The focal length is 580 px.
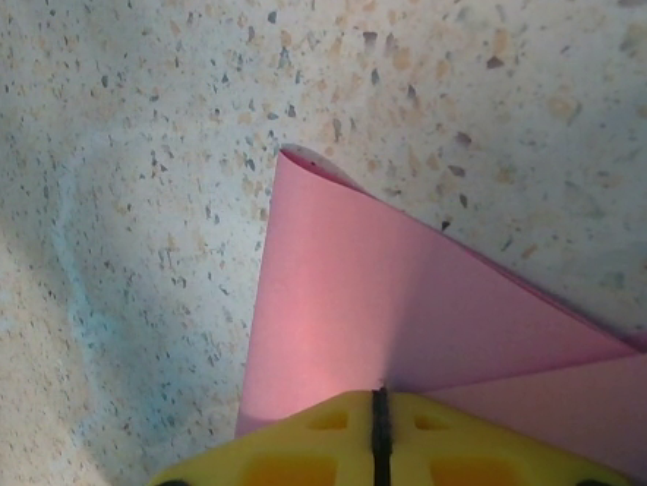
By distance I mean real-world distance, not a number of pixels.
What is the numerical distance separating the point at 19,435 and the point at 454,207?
285 mm

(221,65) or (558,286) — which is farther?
(221,65)

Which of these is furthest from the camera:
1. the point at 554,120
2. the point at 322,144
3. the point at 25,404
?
the point at 25,404

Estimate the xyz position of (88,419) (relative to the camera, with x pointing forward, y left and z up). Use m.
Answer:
(0.210, 0.081, -0.061)

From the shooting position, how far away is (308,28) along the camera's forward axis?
0.089 m

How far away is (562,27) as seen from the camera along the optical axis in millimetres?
60

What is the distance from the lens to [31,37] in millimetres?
171

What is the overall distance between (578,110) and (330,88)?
4.0 cm

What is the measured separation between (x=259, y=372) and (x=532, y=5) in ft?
0.289

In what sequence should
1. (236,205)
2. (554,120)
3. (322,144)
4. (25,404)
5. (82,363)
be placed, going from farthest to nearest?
(25,404) → (82,363) → (236,205) → (322,144) → (554,120)

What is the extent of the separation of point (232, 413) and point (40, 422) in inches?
6.36

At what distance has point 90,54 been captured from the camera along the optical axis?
0.146m

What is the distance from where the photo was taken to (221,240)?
0.121 metres

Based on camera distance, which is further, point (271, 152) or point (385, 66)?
point (271, 152)

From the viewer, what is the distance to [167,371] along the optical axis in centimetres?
15.5

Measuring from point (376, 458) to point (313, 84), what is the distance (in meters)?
0.056

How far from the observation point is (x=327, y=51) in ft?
0.286

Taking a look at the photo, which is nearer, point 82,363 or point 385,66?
point 385,66

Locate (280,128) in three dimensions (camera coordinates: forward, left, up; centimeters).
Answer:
(10.0, 0.7, 2.0)

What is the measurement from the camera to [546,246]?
0.068 meters

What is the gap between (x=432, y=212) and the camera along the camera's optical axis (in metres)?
0.080

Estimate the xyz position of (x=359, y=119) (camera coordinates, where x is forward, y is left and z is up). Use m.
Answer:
(0.086, -0.005, 0.019)

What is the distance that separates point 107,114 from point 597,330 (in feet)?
0.412
